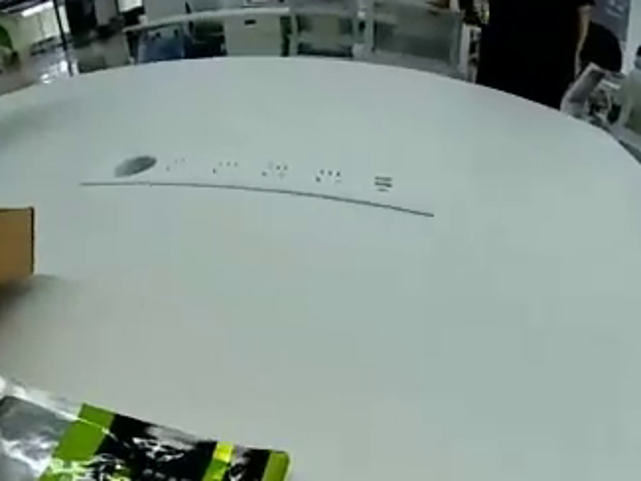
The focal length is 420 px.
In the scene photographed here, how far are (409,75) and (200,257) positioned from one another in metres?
0.643

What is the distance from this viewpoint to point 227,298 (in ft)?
0.683

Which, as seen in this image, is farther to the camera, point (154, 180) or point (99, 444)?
point (154, 180)

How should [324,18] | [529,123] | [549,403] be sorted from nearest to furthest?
[549,403] → [529,123] → [324,18]

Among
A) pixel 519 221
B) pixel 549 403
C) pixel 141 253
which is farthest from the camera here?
pixel 519 221

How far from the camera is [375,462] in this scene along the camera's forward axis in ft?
0.459

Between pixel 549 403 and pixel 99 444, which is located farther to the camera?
pixel 549 403

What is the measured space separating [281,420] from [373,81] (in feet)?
2.012

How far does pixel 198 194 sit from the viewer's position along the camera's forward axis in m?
0.302

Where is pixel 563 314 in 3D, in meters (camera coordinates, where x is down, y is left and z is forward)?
(0.032, -0.149, 0.222)

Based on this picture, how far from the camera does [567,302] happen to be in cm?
23.2

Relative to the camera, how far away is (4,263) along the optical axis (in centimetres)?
17.9

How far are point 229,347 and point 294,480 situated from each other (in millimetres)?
70

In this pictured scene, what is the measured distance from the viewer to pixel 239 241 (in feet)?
0.824

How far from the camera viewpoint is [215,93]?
1.846 ft

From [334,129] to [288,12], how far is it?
8.888 ft

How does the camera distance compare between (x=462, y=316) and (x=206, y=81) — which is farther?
(x=206, y=81)

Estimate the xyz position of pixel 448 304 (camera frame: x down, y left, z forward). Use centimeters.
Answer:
(3.1, -7.0, 21.7)

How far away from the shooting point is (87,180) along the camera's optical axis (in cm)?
33.5

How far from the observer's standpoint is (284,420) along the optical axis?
0.499 ft

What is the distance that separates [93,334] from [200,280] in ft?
0.211

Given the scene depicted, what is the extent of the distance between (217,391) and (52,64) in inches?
231.55

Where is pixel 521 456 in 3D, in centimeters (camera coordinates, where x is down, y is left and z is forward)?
(8.1, -9.0, 14.5)
